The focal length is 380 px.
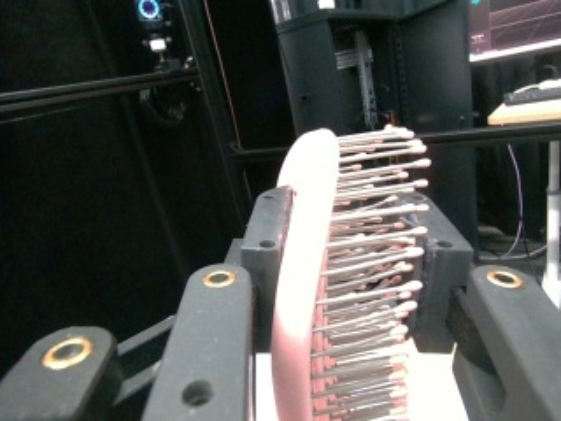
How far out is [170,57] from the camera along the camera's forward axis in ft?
4.122

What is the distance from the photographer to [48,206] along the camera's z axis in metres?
1.125

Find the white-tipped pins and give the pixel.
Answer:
(377, 218)

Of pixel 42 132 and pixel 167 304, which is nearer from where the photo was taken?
pixel 42 132

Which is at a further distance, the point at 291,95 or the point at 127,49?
the point at 291,95

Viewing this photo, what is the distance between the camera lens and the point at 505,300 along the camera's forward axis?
65mm

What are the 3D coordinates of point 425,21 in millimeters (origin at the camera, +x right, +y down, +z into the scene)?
(574, -747, 1461)

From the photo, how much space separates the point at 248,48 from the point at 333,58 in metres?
0.330

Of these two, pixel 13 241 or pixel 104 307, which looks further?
pixel 104 307

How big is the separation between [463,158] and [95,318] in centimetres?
144.0

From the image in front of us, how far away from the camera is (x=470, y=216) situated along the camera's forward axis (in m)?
1.489

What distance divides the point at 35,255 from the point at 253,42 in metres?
0.920

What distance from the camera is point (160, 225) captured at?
1379 millimetres

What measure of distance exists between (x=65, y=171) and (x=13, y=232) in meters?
0.213

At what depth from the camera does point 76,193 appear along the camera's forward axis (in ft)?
3.862

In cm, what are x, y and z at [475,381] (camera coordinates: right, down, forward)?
(3.7, 3.2, 6.8)

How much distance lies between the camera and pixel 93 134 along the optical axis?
1.202m

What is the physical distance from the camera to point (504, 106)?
1.134 m
